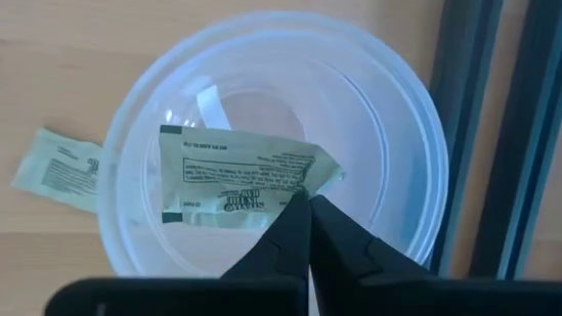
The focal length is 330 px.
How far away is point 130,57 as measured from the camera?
161 millimetres

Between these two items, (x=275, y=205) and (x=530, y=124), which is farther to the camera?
(x=530, y=124)

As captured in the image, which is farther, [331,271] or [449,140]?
[449,140]

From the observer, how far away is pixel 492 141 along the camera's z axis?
21.0cm

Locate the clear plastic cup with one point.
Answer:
(424,131)

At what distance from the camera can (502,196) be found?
0.685ft

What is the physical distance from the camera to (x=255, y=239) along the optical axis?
0.190 m

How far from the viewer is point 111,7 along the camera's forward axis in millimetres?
155

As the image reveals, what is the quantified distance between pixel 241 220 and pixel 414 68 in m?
0.143

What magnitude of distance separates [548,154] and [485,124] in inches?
1.55

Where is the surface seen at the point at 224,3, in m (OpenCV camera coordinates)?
(-0.028, -0.077, 0.165)

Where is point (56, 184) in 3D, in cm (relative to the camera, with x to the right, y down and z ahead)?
(-11.5, 1.4, 16.5)

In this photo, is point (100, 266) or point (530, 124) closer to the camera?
point (100, 266)

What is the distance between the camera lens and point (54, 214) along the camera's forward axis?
0.547 ft

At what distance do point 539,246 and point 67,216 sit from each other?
0.970 ft

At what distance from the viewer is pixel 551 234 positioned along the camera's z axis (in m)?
0.232

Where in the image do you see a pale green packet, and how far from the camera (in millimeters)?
(234, 177), 102 millimeters

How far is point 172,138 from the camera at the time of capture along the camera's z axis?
0.097m

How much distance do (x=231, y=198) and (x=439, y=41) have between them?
15.7 cm
